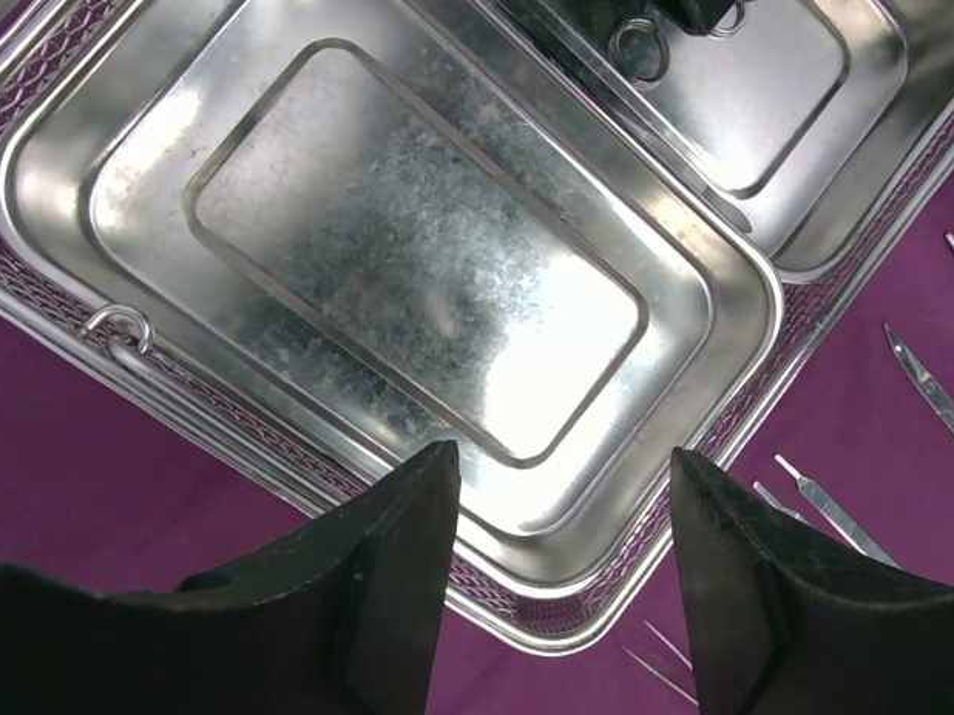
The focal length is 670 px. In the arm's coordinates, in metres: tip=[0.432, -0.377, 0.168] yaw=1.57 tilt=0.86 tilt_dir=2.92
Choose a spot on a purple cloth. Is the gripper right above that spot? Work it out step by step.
Purple cloth: at (65, 487)
Where the gripper would land: (485, 403)
Offset right in the image ≈ -0.159 m
Offset up in the image ≈ -0.029 m
Image right, in the arm's axes = (cos(yaw), sin(yaw)) = (cos(1.57), sin(1.57)) = (0.001, 1.000)
Image up, in the arm's axes = (-sin(yaw), cos(yaw)) = (-1.000, 0.001)
Move = offset right * image right + offset up * image up = -0.159 * (0.001, 1.000) + (-0.029) * (-1.000, 0.001) = (0.029, -0.159) m
New position = tip + move = (0.432, -0.377) + (0.029, -0.159) = (0.461, -0.536) m
Length of the move = sqrt(0.029^2 + (-0.159)^2) = 0.162 m
Lined up (within 0.02 m)? 0.162 >= 0.02, so no
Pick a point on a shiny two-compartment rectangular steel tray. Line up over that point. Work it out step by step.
Shiny two-compartment rectangular steel tray: at (416, 238)
Where the gripper would land: (485, 403)
Offset right in the image ≈ -0.028 m
Offset up in the image ≈ 0.067 m
Image right, in the arm's axes = (cos(yaw), sin(yaw)) = (cos(1.57), sin(1.57)) = (0.001, 1.000)
Image up, in the arm's axes = (-sin(yaw), cos(yaw)) = (-1.000, 0.001)
Move = offset right * image right + offset up * image up = -0.028 * (0.001, 1.000) + 0.067 * (-1.000, 0.001) = (-0.067, -0.028) m
New position = tip + move = (0.432, -0.377) + (-0.067, -0.028) = (0.365, -0.405) m
Length of the move = sqrt((-0.067)^2 + (-0.028)^2) = 0.073 m
Lined up before moving (within 0.02 m)? 0.073 >= 0.02, so no
